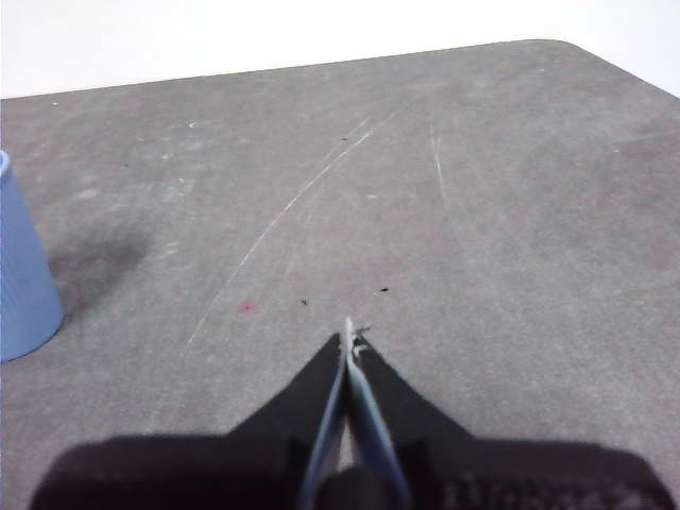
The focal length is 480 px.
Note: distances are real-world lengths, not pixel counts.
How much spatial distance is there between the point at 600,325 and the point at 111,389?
10.77 inches

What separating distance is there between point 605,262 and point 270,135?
1.150 ft

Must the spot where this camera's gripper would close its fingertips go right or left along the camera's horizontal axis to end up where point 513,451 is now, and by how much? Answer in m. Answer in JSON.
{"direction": "right", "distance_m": 0.020}

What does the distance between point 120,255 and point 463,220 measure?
0.26m

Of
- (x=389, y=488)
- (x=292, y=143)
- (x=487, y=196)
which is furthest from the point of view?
(x=292, y=143)

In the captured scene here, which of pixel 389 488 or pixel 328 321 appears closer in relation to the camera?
pixel 389 488

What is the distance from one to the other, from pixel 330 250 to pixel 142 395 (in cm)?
15.4

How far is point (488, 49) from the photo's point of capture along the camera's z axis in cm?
72.2

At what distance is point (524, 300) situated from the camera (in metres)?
0.29

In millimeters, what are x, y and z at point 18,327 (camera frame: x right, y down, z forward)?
(-189, 43, 275)

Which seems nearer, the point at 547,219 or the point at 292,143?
the point at 547,219

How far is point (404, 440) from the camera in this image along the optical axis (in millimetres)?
77

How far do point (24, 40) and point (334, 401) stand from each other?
0.77 m

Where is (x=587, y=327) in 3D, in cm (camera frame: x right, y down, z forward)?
(13.5, 4.2, 27.2)

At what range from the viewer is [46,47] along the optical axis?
0.65 m

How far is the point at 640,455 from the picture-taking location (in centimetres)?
21.2

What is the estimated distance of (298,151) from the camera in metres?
0.48

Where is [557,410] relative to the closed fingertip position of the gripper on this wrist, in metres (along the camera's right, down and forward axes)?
(0.101, 0.050, 0.099)

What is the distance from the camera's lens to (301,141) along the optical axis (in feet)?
1.64

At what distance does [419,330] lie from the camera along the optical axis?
28.0 cm

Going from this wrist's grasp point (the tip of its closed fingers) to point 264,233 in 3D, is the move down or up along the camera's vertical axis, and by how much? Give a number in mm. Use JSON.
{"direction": "up", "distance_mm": 42}

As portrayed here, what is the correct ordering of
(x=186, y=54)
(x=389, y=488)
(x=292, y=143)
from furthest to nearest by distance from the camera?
(x=186, y=54)
(x=292, y=143)
(x=389, y=488)

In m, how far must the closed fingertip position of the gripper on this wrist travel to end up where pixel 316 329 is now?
0.15

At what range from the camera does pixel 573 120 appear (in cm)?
49.0

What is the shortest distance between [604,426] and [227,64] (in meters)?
0.67

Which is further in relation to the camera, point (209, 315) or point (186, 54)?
point (186, 54)

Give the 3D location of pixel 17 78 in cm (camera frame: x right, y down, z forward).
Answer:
(-46.5, -24.7, 67.2)
